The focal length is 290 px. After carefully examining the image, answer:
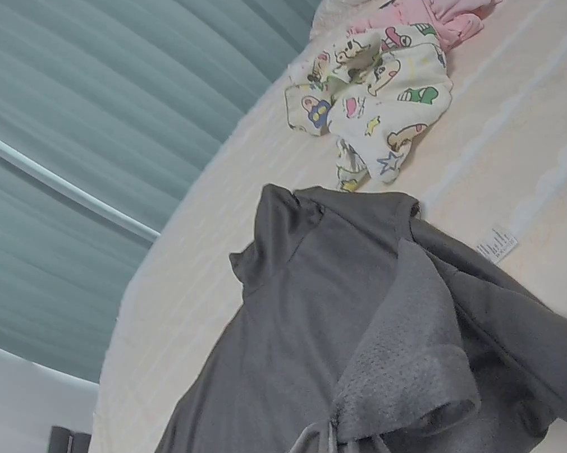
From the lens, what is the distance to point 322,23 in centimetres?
103.9

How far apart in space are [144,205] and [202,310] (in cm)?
140.8

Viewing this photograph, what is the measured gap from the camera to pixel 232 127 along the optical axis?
1.61 m

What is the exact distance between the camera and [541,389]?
0.09 metres

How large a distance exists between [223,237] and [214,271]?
0.256 feet

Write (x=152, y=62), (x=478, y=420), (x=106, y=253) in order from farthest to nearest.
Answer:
1. (x=106, y=253)
2. (x=152, y=62)
3. (x=478, y=420)

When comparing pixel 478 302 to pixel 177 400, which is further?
pixel 177 400

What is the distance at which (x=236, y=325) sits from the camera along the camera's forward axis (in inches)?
13.73

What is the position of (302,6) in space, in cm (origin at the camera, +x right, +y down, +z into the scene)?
(6.2, -121.3, 142.8)

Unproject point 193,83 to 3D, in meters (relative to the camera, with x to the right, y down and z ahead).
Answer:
(-0.481, -0.752, 1.471)

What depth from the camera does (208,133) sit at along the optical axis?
1599 millimetres

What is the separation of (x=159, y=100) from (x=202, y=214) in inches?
39.36

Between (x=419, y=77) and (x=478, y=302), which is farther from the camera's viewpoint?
(x=419, y=77)

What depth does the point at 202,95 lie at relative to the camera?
151.0 centimetres

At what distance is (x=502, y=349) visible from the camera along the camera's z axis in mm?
109

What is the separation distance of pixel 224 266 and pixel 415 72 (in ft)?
1.30

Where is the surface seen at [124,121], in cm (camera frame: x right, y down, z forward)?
(-84.3, -56.4, 145.7)

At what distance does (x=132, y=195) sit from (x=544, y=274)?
1831 mm

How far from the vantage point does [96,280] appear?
5.789 feet

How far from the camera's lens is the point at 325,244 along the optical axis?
0.30m

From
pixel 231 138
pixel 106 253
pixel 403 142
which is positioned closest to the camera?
pixel 403 142

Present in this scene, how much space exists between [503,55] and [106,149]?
1739mm
